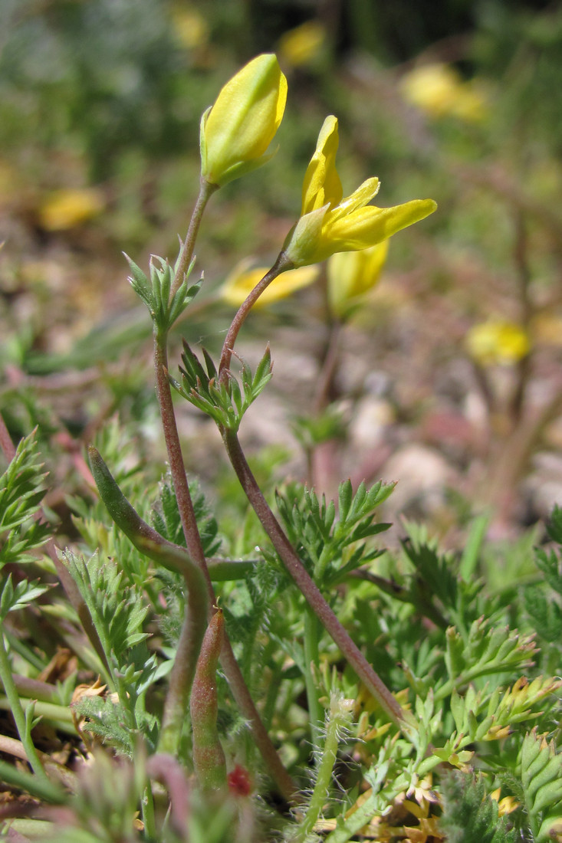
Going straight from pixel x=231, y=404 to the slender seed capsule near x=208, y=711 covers 2.5 centimeters.
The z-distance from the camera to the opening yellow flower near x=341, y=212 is 8.2 centimeters.
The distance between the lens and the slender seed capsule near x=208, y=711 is 7.4 centimeters.
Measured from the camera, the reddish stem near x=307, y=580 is 8.0 centimeters away.
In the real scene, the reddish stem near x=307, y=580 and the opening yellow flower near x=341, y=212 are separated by 3.2 centimeters, point to point.
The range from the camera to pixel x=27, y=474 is 8.5 centimeters.
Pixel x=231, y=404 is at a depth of 7.7 centimeters.
